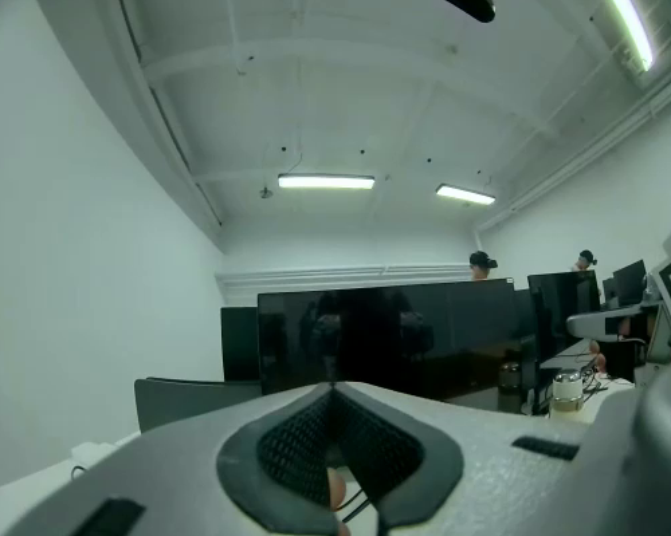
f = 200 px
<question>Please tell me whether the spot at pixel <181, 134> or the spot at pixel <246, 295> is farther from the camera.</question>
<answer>spot at pixel <246, 295></answer>
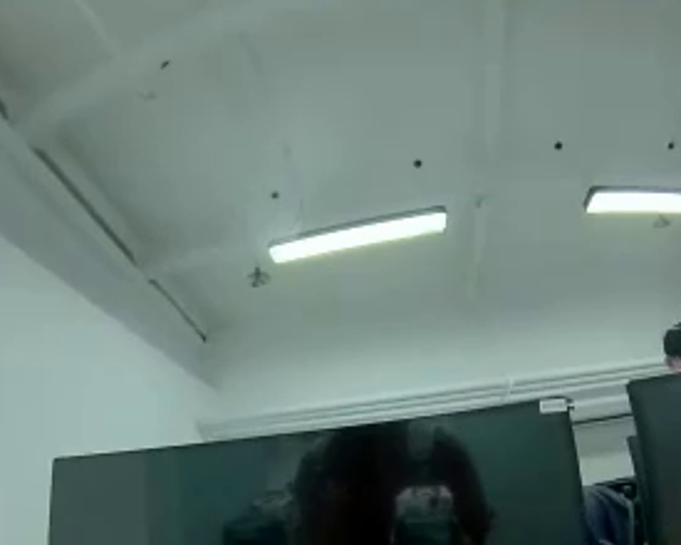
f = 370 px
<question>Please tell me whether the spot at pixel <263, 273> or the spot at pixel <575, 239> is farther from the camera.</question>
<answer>spot at pixel <575, 239></answer>
